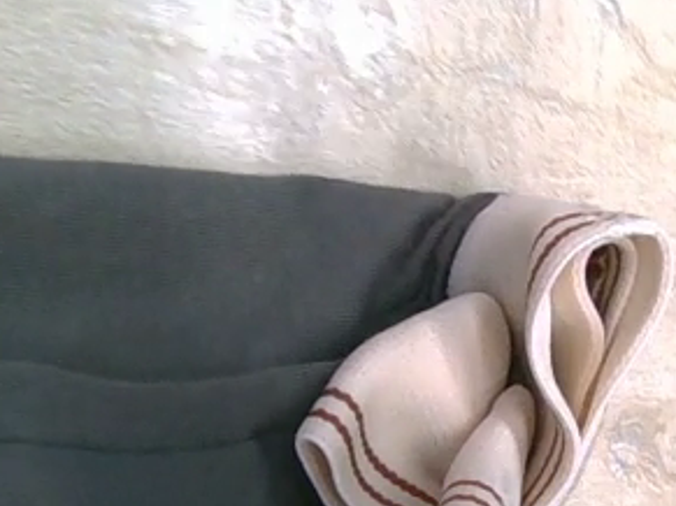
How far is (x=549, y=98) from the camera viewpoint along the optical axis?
0.542 feet

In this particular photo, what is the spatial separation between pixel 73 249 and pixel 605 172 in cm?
8.9

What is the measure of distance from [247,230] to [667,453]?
9.6 centimetres

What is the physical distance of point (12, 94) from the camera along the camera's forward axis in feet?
0.44

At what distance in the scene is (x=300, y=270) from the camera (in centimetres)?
14.5

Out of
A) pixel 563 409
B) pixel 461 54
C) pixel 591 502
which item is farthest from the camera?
pixel 591 502

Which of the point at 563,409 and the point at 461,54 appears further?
the point at 461,54

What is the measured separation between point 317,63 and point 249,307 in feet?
0.12

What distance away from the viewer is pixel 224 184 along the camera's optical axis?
5.64 inches

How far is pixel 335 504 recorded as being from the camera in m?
0.12

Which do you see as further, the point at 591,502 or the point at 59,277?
the point at 591,502

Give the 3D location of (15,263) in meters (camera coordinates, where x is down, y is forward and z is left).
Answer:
(0.002, 0.130, 0.038)

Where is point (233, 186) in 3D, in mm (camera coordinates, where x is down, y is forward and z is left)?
(-9, 144, 13)

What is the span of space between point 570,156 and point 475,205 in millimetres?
25

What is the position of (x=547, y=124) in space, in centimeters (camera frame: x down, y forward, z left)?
(-2.1, 16.6, -3.5)

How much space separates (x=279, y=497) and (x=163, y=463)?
1.7 centimetres

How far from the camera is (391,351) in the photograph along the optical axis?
12.6 centimetres

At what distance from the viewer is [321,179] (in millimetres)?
149

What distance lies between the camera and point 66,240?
0.435ft

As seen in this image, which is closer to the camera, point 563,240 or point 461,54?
point 563,240

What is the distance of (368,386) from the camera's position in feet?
0.41

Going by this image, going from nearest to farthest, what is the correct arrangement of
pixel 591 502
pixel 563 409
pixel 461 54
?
pixel 563 409 → pixel 461 54 → pixel 591 502

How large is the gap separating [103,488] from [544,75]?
0.302ft
